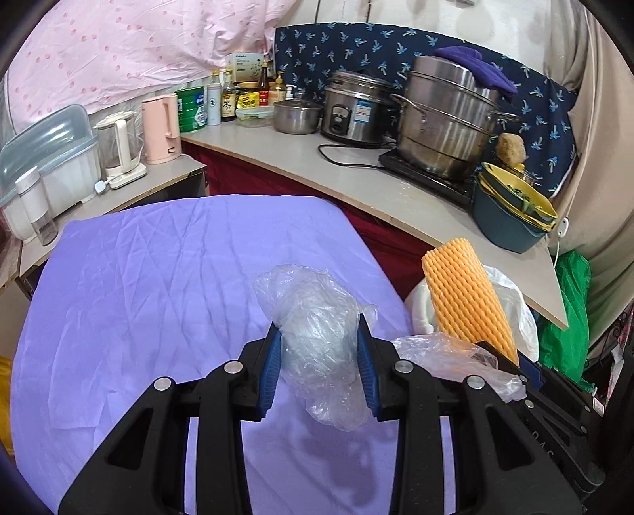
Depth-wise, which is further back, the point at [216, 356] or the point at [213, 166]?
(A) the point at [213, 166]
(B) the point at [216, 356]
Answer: A
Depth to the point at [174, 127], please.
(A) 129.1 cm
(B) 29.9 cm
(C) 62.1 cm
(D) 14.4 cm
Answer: C
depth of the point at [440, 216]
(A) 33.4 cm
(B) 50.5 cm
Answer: B
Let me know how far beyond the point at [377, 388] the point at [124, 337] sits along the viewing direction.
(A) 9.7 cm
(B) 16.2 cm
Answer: B
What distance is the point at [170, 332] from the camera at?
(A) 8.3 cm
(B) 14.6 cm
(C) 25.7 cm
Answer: C
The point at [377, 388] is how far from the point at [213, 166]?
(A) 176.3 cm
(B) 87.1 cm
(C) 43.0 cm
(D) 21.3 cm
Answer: B
